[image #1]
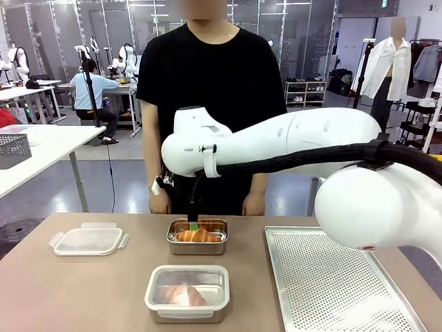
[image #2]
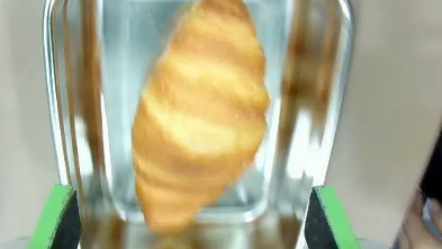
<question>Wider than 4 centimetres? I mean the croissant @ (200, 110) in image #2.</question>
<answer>yes</answer>
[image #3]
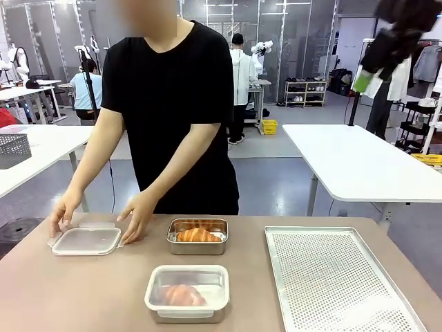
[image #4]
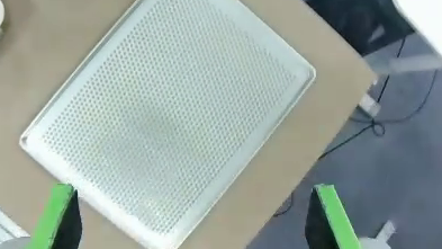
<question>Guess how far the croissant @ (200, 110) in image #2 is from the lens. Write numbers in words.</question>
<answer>eighteen centimetres</answer>
